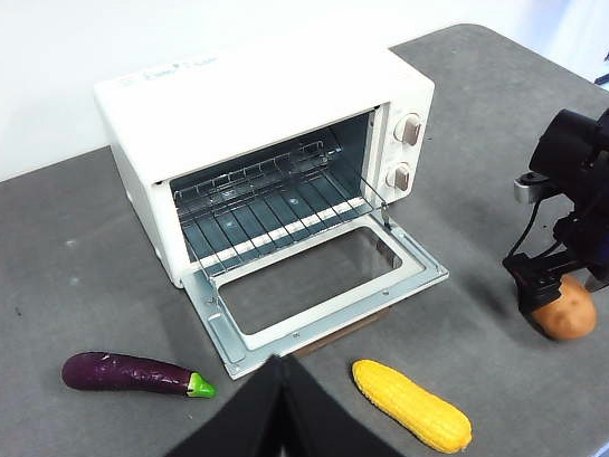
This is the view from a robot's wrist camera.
lateral correction for the yellow corn cob:
right
fingertip plane to the yellow corn cob:
32.9 centimetres
Wrist camera up/down from the gripper axis toward the yellow corn cob:
down
